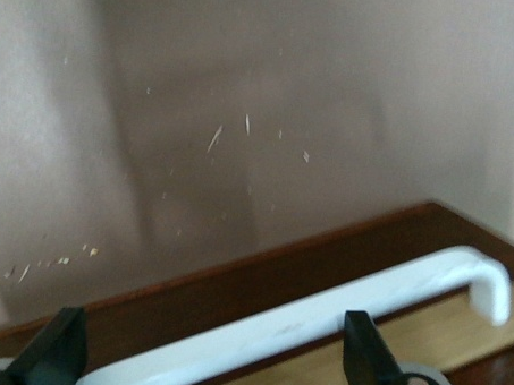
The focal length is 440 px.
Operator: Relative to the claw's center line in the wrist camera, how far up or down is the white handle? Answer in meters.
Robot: down by 0.010
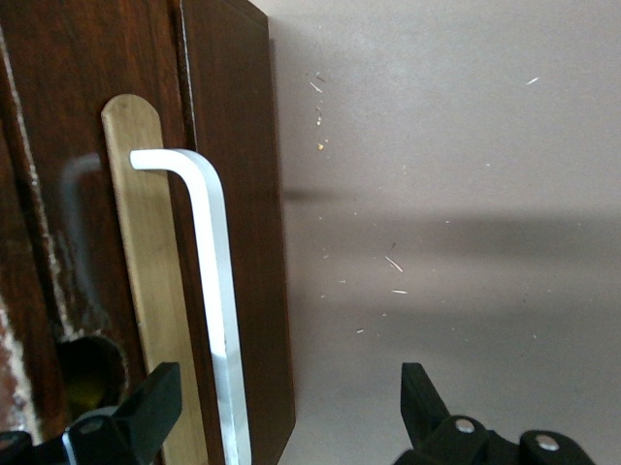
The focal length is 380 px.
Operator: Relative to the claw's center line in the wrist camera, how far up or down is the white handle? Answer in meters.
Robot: up by 0.085
